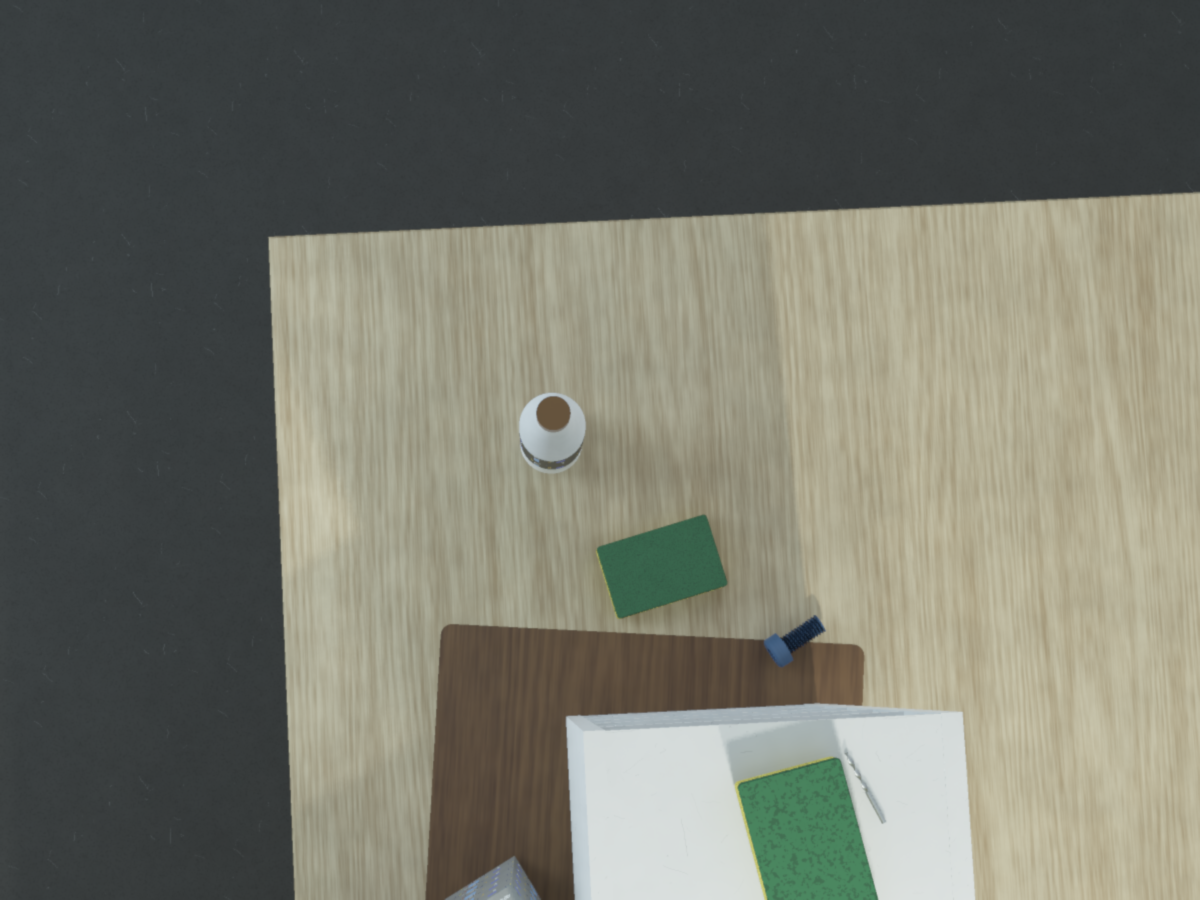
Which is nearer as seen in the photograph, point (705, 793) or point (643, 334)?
point (705, 793)

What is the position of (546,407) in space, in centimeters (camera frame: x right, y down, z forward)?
(-4.6, -3.7, 188.8)

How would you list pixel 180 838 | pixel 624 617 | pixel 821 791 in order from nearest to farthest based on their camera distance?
1. pixel 821 791
2. pixel 624 617
3. pixel 180 838

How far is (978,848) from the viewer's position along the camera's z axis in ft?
6.849

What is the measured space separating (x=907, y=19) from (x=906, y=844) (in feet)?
6.496

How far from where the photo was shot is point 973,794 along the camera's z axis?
2093mm

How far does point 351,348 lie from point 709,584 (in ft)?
1.360

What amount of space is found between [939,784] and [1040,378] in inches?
32.80

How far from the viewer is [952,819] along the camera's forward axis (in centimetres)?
138.2

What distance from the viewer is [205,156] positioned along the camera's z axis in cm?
309.0

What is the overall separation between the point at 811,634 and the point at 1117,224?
509 mm

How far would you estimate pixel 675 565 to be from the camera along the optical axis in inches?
81.90

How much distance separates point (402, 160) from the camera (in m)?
3.098

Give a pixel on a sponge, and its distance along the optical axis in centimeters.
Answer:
[661, 566], 208.0 centimeters

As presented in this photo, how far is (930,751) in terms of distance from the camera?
1386 millimetres

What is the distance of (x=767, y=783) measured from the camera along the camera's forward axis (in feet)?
4.440

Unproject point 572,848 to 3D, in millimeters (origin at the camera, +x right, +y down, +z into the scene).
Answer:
(-26, 378, 2075)

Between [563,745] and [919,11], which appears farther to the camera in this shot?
[919,11]
